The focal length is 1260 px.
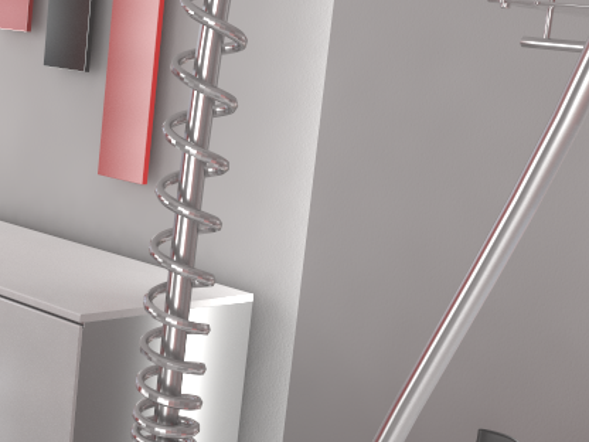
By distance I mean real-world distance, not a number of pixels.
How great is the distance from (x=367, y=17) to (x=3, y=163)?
1711mm

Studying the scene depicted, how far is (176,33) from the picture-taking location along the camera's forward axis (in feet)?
11.9

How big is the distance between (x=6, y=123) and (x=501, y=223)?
12.6ft

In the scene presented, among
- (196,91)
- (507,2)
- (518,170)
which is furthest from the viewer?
(518,170)

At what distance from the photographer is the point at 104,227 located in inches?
152

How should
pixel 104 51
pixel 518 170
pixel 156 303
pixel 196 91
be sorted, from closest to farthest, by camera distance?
pixel 196 91, pixel 518 170, pixel 156 303, pixel 104 51

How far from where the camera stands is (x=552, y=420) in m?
2.66

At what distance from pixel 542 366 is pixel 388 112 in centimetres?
67

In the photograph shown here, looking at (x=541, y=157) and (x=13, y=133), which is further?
(x=13, y=133)

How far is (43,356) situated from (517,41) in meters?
1.32

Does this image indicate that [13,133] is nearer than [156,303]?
No

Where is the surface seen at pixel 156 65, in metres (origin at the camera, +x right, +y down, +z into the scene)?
(-0.40, -0.45, 3.61)

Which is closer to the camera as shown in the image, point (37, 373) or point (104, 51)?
point (37, 373)

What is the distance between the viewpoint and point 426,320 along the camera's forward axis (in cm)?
286

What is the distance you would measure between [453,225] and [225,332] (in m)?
0.79

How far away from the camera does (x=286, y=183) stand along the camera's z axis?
3.38m

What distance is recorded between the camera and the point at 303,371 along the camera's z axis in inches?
122

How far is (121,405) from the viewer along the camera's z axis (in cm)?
306

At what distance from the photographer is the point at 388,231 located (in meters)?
2.91

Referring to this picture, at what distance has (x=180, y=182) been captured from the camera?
23.5 inches

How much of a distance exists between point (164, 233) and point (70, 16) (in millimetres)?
3341

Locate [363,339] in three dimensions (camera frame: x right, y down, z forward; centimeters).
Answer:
(16, 28, 297)

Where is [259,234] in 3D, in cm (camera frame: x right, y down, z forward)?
(-10, 4, 345)
